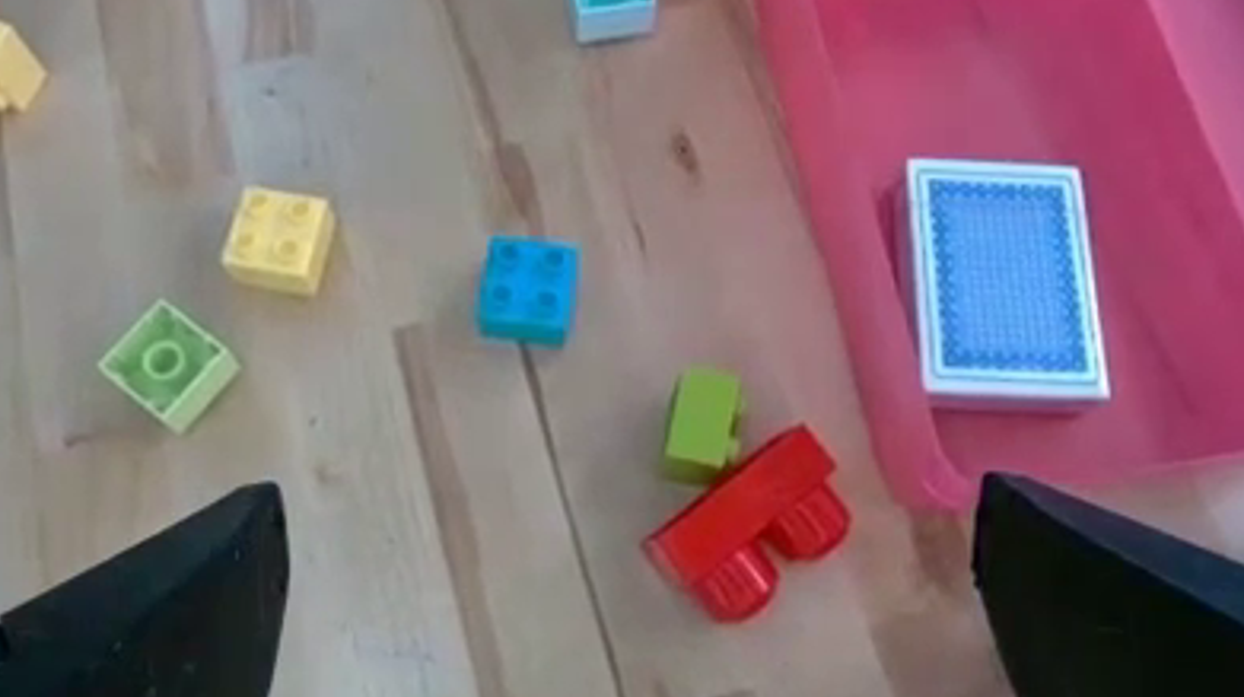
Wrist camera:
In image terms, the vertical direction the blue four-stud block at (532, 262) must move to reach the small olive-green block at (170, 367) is down.
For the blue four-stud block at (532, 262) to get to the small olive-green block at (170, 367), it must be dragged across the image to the left.
